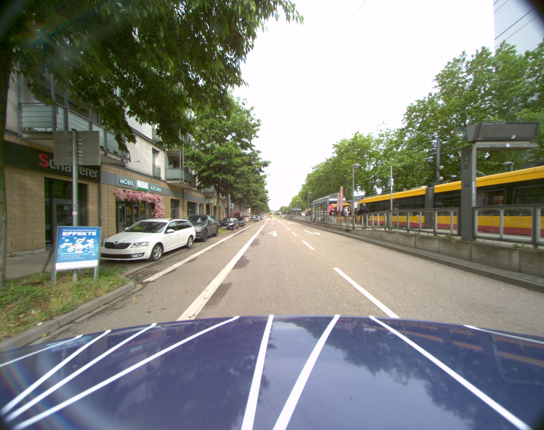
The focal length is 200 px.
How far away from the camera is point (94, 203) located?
983cm

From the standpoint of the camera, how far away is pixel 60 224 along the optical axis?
9.83m

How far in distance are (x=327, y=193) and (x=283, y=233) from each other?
50.5 meters

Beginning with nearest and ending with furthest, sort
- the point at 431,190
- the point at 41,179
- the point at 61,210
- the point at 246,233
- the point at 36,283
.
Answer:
the point at 36,283 → the point at 41,179 → the point at 61,210 → the point at 431,190 → the point at 246,233

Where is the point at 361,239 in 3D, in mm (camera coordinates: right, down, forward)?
(5082, 1372, 11017)

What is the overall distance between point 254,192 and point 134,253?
2723cm

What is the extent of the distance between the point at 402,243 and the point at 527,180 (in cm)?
652

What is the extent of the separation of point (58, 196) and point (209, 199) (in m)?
16.7

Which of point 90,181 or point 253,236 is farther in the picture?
point 253,236

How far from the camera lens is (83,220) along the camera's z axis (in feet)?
31.0

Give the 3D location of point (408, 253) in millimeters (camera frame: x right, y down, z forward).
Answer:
(4922, 1385, 7009)

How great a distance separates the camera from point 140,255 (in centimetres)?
627

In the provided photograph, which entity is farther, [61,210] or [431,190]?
[431,190]

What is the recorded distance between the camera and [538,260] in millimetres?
3827

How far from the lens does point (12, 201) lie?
6728mm

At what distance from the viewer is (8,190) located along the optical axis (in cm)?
665

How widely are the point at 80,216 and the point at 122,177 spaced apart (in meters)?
3.23

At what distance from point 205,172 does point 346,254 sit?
14.1 metres

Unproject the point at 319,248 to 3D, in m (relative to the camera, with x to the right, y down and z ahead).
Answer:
(2.31, 1.63, 9.46)

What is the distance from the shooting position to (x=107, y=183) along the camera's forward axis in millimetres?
10621

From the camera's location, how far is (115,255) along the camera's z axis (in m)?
6.02

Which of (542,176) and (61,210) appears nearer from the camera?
(542,176)

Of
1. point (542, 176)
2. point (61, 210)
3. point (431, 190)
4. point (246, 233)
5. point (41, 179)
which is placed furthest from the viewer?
point (246, 233)
